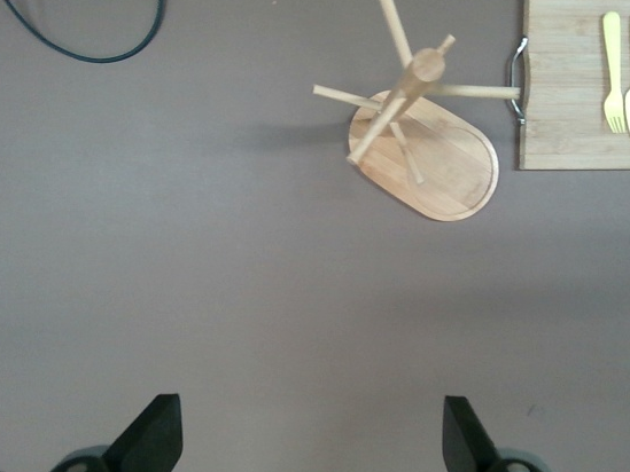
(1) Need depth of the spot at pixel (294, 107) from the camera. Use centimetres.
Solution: roughly 61.3 centimetres
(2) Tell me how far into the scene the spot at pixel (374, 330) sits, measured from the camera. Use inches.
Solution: roughly 25.0 inches
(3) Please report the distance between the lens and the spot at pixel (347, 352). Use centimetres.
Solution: roughly 63.9 centimetres
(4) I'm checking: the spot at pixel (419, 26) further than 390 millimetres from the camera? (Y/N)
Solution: Y
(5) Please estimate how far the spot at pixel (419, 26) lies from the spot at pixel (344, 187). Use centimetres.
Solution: roughly 23.8 centimetres
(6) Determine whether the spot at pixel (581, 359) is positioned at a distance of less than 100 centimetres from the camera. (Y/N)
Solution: Y
